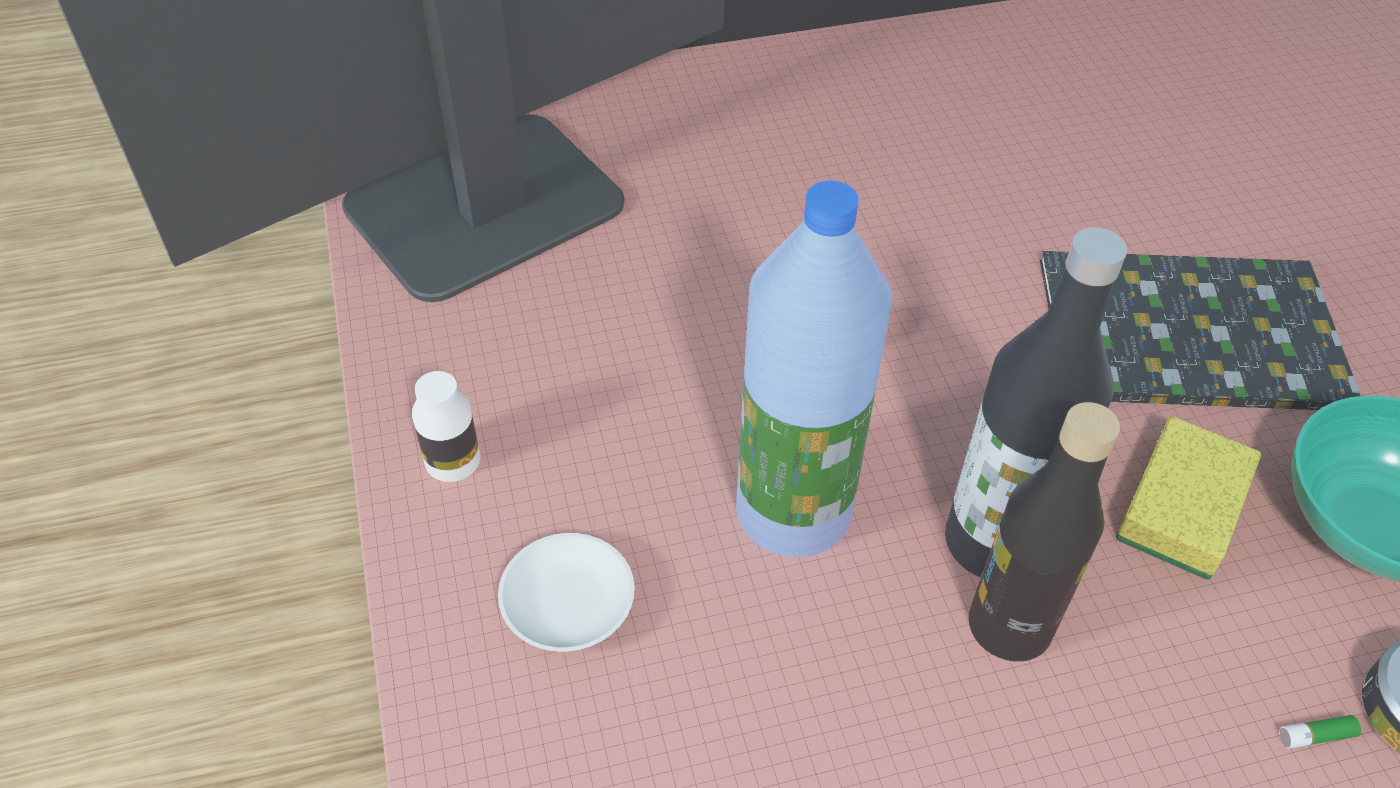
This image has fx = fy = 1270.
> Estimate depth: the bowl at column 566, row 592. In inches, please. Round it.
About 36 in.
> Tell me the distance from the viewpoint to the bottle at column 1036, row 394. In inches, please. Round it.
About 30 in.
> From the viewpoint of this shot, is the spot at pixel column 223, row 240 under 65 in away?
Yep.
